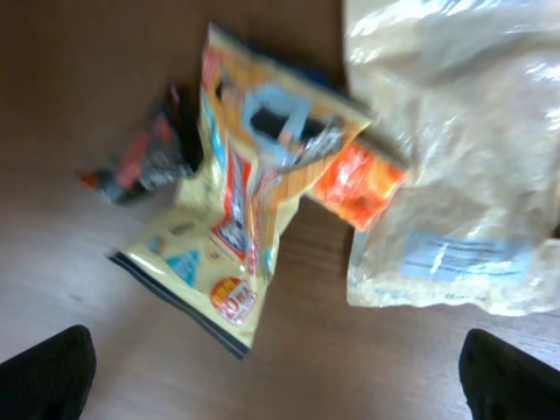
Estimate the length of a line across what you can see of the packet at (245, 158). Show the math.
True size ≈ 20.3 cm
Endpoints: (169, 302), (291, 71)
Size in pixels = sqrt((291 - 169)^2 + (302 - 71)^2) = 261 px
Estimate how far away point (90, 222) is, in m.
0.39
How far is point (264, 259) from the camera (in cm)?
28.4
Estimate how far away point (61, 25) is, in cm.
34.6
